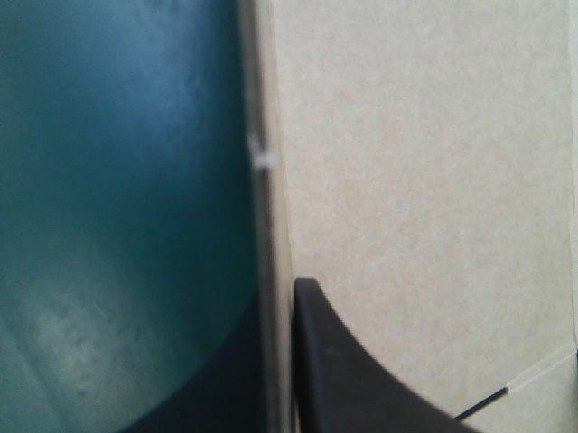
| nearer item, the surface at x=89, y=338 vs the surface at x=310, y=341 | The surface at x=310, y=341. |
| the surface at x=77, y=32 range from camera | 20 centimetres. |
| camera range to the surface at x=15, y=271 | 21 centimetres. |
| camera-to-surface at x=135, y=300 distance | 22 centimetres. |
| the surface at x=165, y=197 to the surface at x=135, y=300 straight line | 5 centimetres. |
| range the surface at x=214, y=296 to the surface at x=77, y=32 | 14 centimetres. |
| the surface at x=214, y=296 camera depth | 22 centimetres. |
